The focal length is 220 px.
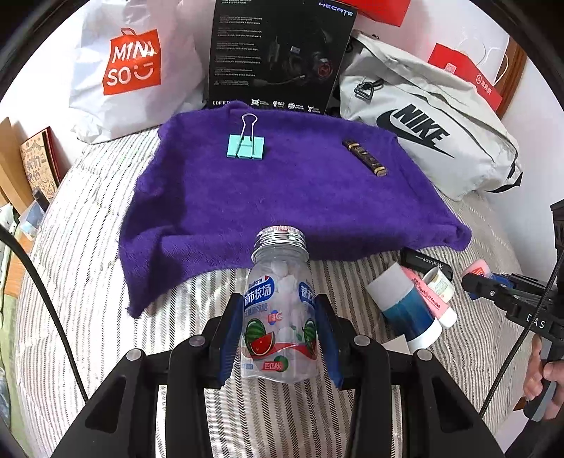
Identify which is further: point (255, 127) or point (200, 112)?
point (255, 127)

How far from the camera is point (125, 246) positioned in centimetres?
11.3

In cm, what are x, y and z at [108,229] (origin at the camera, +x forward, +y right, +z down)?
(16.8, -17.2, -1.6)

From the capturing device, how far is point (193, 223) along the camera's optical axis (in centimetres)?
18.1

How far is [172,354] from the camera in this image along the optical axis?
0.065 m

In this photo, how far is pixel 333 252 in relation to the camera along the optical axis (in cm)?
17.3

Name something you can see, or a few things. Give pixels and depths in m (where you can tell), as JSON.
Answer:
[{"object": "plain white wall", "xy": [42, 53]}, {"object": "candy bottle", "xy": [280, 313], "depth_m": 0.088}]

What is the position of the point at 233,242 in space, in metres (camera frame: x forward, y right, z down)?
(0.142, -0.030, -0.002)

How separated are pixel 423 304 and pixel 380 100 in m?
0.326

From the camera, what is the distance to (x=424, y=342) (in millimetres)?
129

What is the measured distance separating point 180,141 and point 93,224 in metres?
0.138

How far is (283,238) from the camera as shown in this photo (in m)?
0.113

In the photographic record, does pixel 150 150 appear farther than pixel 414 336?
Yes

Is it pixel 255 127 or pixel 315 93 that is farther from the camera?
pixel 315 93

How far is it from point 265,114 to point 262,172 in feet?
0.329

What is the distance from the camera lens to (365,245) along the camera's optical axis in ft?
0.565

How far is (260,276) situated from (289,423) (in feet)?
0.361

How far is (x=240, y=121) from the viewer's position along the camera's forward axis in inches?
9.91
